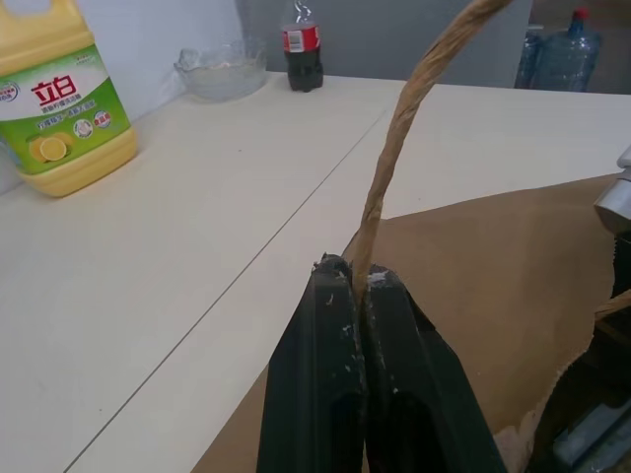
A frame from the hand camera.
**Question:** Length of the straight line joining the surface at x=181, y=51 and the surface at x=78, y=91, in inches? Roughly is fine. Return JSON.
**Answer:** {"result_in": 11}

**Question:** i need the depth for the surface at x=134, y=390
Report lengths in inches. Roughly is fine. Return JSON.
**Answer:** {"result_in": 10}

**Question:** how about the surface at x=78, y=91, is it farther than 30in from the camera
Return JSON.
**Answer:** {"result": false}

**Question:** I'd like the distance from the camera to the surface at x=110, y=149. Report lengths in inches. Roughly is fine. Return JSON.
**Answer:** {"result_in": 20}

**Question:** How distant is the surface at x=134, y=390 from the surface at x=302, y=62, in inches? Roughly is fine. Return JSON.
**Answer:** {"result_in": 21}

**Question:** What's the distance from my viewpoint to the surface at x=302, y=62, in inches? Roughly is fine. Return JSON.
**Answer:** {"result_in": 24}

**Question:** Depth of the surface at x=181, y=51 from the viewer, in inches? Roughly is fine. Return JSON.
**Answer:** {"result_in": 27}

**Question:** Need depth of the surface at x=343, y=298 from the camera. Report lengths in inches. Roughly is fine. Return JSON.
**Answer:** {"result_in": 3}

